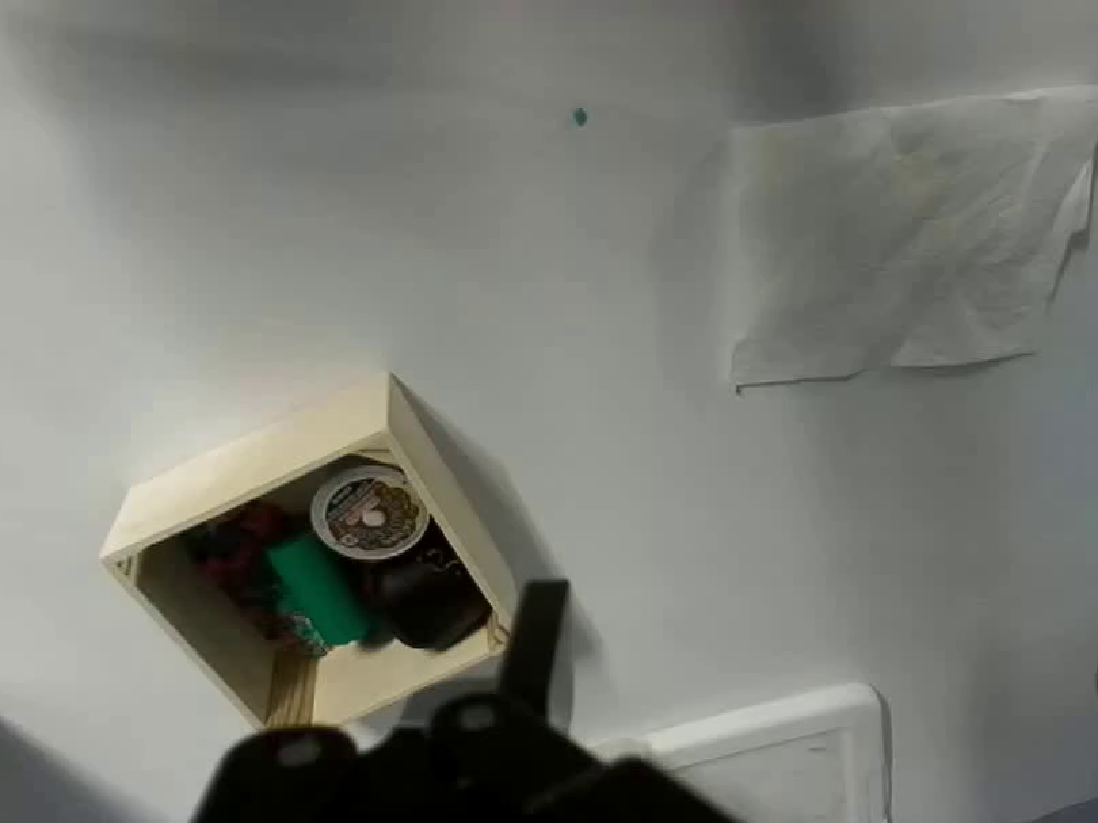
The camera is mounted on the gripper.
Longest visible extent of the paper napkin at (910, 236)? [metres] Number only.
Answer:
0.189
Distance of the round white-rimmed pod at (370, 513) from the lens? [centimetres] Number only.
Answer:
43.9
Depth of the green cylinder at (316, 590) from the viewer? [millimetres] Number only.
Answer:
468
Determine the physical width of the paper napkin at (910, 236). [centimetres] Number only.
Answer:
13.4
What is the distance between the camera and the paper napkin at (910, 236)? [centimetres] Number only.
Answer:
48.4
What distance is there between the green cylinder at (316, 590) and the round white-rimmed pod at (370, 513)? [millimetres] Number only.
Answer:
58
